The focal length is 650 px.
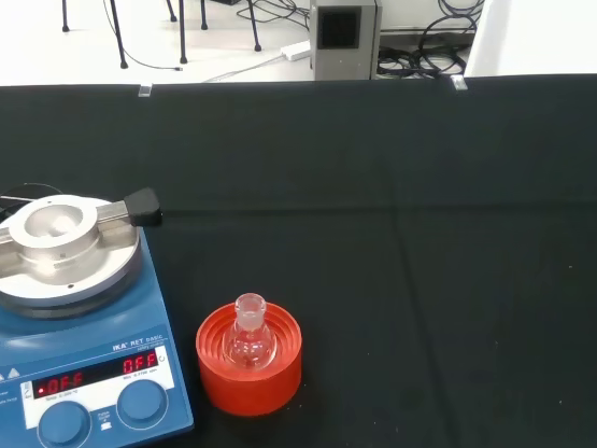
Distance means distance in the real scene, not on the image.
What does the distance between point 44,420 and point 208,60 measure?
7.518 ft

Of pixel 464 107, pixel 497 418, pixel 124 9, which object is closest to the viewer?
pixel 497 418

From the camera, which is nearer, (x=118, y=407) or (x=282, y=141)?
(x=118, y=407)

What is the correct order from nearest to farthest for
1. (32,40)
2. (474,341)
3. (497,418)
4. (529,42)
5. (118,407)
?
(118,407), (497,418), (474,341), (529,42), (32,40)

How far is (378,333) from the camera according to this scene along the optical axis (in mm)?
655

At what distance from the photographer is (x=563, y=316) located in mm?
679

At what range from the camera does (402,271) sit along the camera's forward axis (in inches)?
28.53

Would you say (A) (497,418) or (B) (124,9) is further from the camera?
(B) (124,9)

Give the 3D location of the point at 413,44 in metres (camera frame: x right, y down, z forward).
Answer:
(0.474, -0.739, 2.743)

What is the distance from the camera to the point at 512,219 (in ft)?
2.623

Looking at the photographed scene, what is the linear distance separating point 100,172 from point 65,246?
0.301m

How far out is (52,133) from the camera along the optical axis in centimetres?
93.3

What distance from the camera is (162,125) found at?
3.135 feet

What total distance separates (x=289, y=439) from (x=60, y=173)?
0.492 m

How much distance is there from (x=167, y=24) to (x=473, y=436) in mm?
2663

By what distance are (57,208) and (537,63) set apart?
1512mm

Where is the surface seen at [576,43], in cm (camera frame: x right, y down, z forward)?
(68.9, -44.8, 166.8)

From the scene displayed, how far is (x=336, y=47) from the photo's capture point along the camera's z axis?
2292 mm

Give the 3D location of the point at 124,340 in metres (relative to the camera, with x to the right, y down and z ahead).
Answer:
(-0.152, 0.102, 0.571)

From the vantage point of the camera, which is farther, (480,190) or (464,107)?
(464,107)

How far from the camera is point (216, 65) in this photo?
2634mm

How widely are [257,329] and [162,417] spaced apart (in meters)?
0.106

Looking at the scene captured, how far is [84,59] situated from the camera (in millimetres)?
2616
